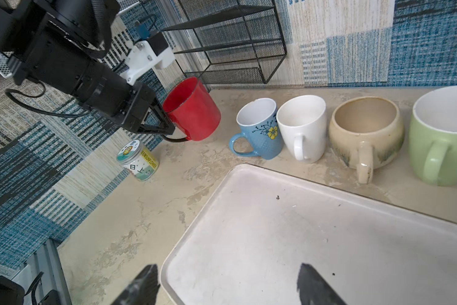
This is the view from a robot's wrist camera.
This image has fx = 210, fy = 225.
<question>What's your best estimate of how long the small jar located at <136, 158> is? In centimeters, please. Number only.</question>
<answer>10.9</answer>
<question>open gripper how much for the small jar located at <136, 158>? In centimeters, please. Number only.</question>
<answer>7.5</answer>
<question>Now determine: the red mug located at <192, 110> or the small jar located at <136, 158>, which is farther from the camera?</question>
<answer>small jar</answer>
